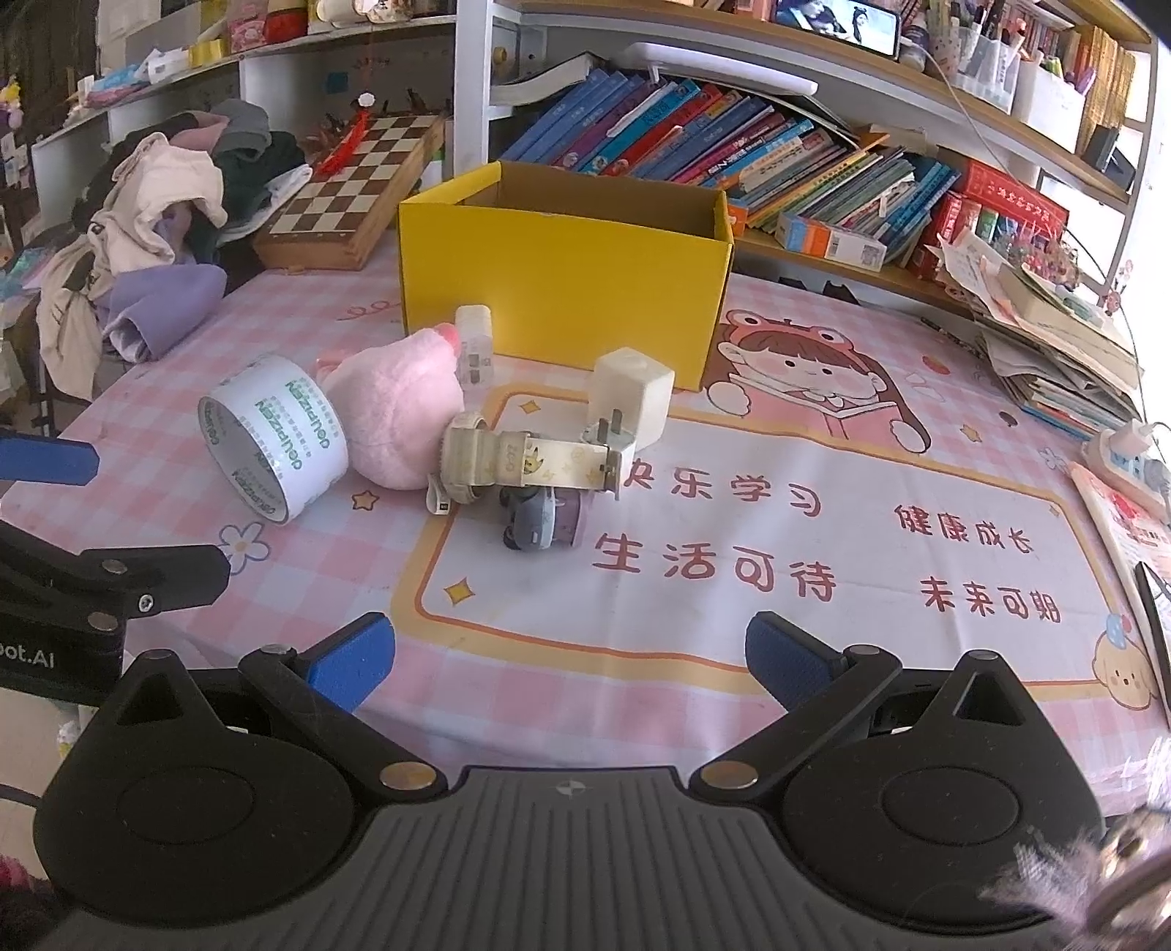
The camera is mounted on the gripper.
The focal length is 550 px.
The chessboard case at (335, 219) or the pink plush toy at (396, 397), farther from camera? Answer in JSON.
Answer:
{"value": "chessboard case"}
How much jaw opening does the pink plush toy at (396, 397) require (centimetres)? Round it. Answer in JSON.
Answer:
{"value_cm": 6}
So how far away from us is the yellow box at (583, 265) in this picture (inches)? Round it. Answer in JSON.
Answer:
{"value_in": 14}
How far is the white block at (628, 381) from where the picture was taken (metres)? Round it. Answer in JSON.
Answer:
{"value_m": 0.31}
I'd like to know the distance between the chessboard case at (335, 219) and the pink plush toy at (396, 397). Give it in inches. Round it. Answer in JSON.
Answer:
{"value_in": 16}
